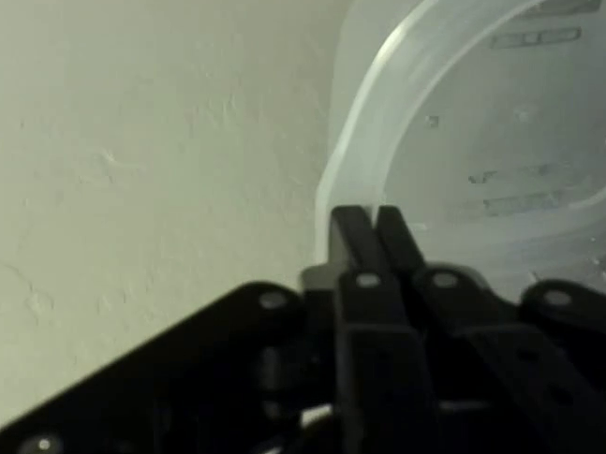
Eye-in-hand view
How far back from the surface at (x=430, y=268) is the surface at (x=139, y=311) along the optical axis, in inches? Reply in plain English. The difference in camera distance, the surface at (x=139, y=311) minus the surface at (x=430, y=268), is 9.7 inches.
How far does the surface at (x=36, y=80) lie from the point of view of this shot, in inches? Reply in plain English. The estimated depth of the surface at (x=36, y=80) from the camera is 15.1 inches.
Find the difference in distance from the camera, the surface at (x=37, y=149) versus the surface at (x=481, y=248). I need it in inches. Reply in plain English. How much farther the surface at (x=37, y=149) is than the surface at (x=481, y=248) from the camera: 4.8 inches.
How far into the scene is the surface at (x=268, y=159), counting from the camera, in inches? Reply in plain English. The z-distance from the camera to the surface at (x=268, y=159) is 18.1 inches.
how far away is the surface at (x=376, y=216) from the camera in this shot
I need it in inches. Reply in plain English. The depth of the surface at (x=376, y=216) is 6.4 inches.
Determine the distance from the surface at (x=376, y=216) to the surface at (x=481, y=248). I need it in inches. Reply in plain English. The distance separating the surface at (x=376, y=216) and the surface at (x=481, y=248) is roughly 3.9 inches.
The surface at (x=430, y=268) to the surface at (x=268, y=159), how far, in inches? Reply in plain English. The real-world distance between the surface at (x=430, y=268) and the surface at (x=268, y=159) is approximately 13.0 inches.
